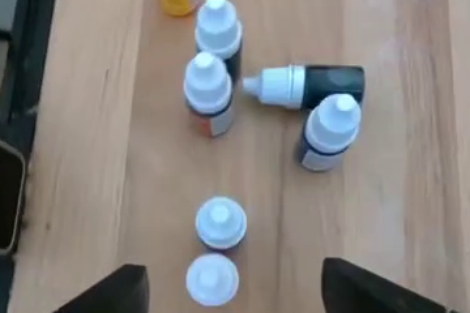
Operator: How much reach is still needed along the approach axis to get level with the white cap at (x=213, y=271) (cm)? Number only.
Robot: 2.2
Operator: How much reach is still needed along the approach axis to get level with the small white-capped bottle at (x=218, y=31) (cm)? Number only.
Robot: 6.9
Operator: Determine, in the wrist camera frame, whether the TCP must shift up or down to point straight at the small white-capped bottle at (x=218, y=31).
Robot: up
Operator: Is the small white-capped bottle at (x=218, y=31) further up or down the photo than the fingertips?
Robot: up
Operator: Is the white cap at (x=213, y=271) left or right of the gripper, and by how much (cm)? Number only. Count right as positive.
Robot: -0.5
